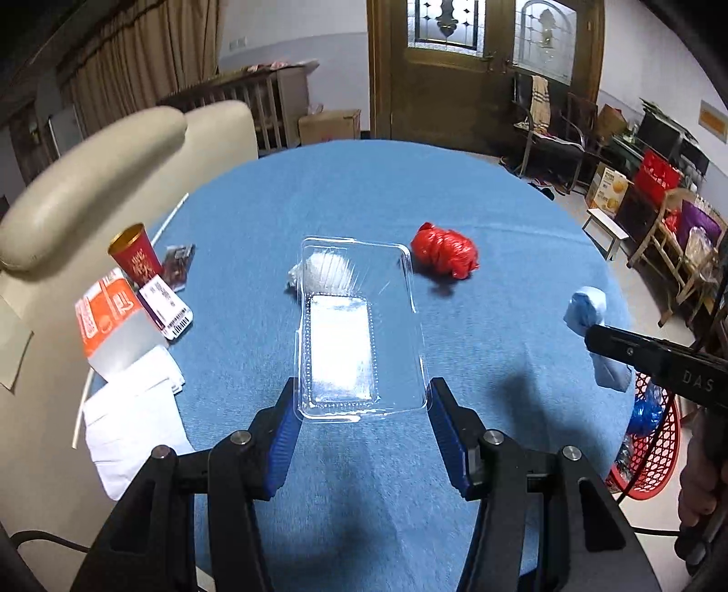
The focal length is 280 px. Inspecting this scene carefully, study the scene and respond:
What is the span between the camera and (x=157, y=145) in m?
0.38

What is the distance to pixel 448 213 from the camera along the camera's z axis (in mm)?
402

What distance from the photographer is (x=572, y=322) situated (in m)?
0.16

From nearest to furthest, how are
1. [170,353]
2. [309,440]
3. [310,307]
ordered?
[310,307] → [309,440] → [170,353]

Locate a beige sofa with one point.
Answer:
(91,181)

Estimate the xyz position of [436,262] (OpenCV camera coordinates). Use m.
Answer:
(0.080, -0.055, 0.295)

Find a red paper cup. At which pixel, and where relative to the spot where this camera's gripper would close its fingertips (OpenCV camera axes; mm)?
(136, 253), offset (-310, -116, 152)

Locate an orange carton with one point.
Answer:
(106,313)

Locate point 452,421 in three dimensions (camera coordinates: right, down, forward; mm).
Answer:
(30, 36, 85)

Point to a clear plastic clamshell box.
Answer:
[359,318]

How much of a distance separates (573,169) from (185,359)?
2781mm

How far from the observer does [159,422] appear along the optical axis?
18.8 centimetres

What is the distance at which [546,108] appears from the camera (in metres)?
1.52

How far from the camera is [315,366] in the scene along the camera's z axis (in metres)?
0.14

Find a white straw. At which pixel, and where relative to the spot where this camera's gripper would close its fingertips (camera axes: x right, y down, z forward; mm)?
(168, 219), offset (-393, -224, 311)

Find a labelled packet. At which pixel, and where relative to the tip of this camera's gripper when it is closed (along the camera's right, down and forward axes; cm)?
[166,307], offset (-23.7, -4.1, 14.7)

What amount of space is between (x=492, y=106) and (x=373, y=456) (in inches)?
110.82

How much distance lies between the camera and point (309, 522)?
0.17 metres

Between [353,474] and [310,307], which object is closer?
[310,307]

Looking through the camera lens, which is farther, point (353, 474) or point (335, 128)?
point (335, 128)

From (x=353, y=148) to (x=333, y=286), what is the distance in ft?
1.94

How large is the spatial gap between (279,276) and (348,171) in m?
0.31

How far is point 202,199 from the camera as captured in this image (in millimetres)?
487
